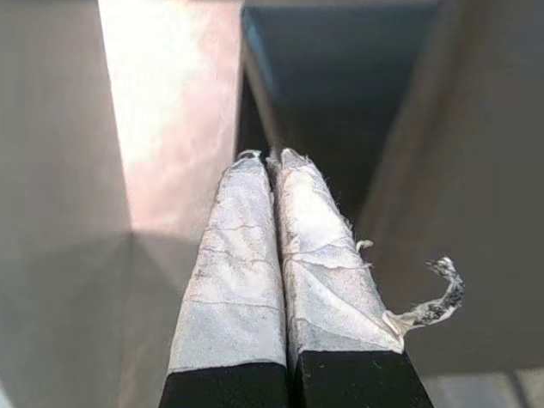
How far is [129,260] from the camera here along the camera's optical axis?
108.7cm

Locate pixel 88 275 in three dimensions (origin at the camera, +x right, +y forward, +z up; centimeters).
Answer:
(-22.6, 66.6, -8.7)

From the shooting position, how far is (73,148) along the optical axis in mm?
596

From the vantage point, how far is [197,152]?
1.379 metres

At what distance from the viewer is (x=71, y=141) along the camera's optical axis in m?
0.586

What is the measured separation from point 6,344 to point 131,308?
65.5cm

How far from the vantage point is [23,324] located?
408mm

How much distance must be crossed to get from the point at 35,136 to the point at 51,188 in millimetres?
67

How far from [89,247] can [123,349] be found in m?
0.336

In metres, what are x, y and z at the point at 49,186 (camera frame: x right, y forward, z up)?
(-0.205, 0.495, 0.016)

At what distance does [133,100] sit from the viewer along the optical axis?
5.011ft

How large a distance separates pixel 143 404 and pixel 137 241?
0.361 m

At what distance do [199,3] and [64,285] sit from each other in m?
1.656

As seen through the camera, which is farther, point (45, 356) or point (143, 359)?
point (143, 359)

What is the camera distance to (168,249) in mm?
1130

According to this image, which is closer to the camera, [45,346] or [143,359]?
[45,346]

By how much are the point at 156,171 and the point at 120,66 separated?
1.714 ft

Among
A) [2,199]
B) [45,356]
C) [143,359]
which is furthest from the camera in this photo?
[143,359]

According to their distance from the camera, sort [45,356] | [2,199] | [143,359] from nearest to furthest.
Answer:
[2,199] → [45,356] → [143,359]

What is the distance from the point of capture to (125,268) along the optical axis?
102.6 cm

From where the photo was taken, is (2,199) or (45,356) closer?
(2,199)

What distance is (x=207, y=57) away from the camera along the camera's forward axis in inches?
68.52

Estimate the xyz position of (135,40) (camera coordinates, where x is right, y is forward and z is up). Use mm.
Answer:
(-451, 1792, 539)
